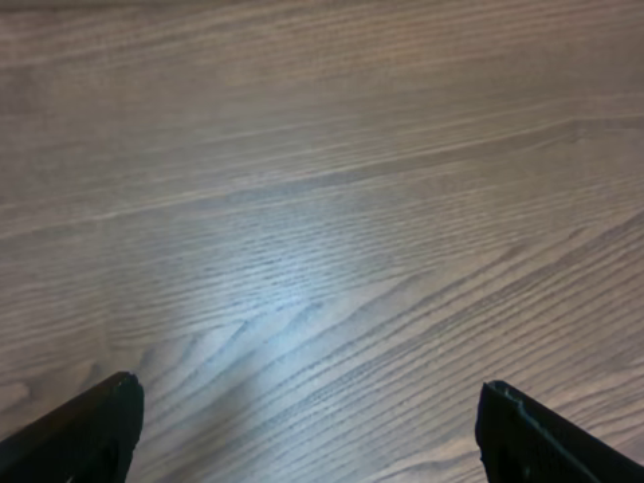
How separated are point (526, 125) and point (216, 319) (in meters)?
0.330

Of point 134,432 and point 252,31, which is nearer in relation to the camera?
point 134,432

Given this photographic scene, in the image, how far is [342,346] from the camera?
0.306 metres

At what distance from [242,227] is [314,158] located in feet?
0.263

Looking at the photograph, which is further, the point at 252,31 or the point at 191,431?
the point at 252,31

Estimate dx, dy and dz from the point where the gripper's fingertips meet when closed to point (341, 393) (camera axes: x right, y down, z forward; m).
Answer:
(0.016, 0.070, 0.202)

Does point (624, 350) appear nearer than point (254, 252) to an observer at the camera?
No

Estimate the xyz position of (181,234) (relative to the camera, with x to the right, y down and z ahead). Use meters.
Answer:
(-0.096, -0.005, 0.296)

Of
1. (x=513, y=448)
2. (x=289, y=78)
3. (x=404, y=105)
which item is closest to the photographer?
(x=513, y=448)

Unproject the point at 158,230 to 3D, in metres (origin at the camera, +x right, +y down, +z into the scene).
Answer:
(-0.111, -0.008, 0.293)

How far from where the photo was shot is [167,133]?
31.2 cm

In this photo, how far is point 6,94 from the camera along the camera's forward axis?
28.8cm

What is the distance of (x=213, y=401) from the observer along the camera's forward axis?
274 millimetres

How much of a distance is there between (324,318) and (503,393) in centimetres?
22.7

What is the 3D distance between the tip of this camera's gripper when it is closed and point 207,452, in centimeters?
20.7

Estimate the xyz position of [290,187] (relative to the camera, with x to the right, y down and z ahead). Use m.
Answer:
(-0.024, -0.041, 0.327)

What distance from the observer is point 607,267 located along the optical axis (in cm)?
39.1

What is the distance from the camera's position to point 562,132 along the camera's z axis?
0.420 m

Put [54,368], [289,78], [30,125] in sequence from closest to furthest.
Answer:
[54,368] < [30,125] < [289,78]

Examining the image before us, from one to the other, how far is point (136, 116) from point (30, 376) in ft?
0.602

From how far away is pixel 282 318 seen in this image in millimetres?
300

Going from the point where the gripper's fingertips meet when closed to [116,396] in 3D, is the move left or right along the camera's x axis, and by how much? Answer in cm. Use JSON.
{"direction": "left", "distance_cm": 3.6}

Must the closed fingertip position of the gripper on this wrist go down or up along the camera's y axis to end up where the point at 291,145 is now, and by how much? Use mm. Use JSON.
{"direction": "up", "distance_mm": 108}

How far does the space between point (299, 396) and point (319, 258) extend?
0.097 m

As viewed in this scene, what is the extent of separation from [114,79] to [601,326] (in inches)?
17.19

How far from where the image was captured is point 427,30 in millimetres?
407

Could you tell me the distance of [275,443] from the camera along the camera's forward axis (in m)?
0.277
